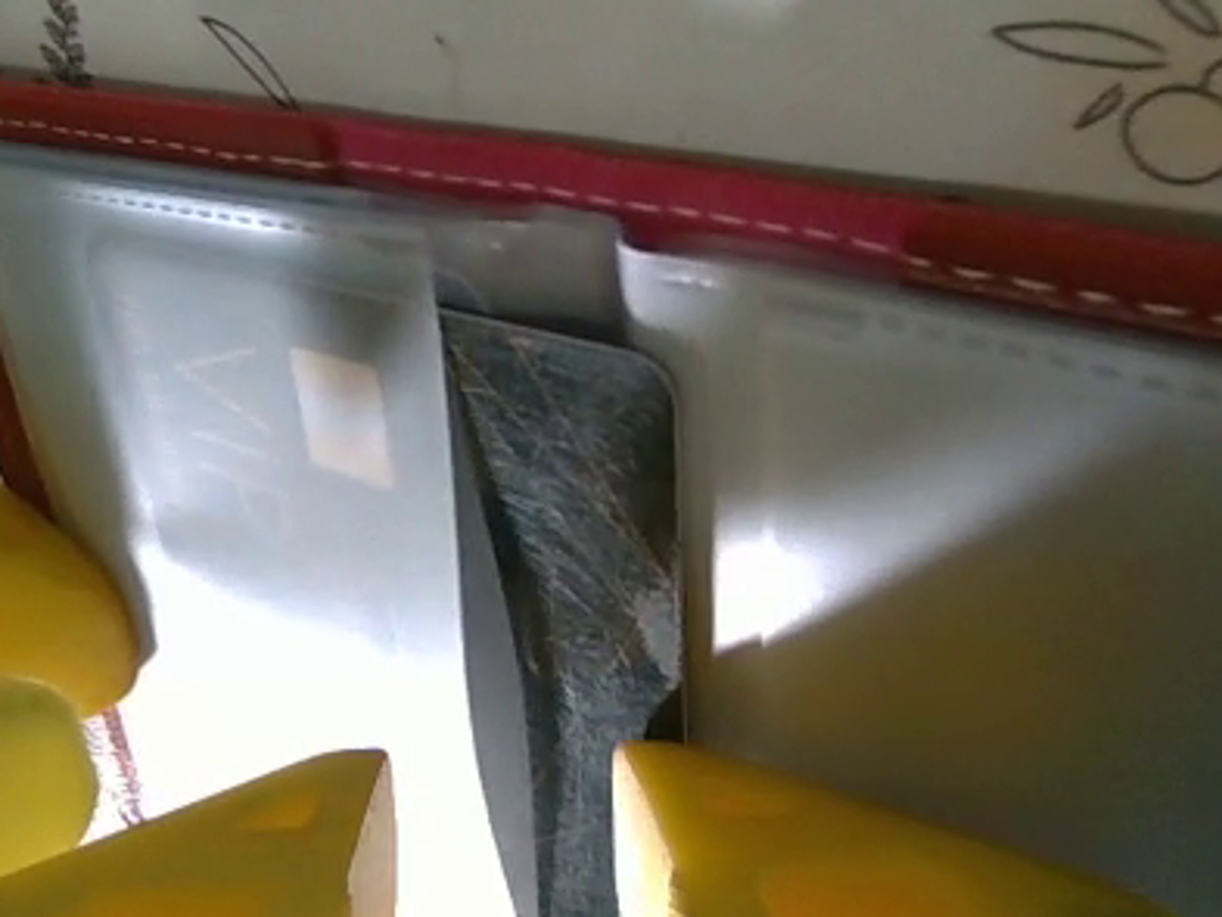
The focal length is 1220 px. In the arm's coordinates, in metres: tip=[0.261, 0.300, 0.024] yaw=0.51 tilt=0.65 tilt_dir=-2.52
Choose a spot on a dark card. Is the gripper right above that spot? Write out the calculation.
Dark card: pixel (567, 498)
Going straight down, the gripper lands at: (565, 744)
Offset right in the picture ≈ 0.000 m
Offset up in the picture ≈ 0.025 m
Picture right, in the arm's axes = (cos(yaw), sin(yaw)) = (cos(0.51), sin(0.51)) = (0.873, 0.488)
Picture up, in the arm's axes = (-sin(yaw), cos(yaw)) = (-0.488, 0.873)
Move = offset right × picture right + offset up × picture up = 0.000 × (0.873, 0.488) + 0.025 × (-0.488, 0.873) = (-0.012, 0.022) m
Target = tip + move = (0.261, 0.300) + (-0.012, 0.022) = (0.249, 0.322) m
Distance to move = √((-0.012)² + 0.022²) = 0.025 m
Lined up (within 0.02 m)? 0.025 ≥ 0.02, so no
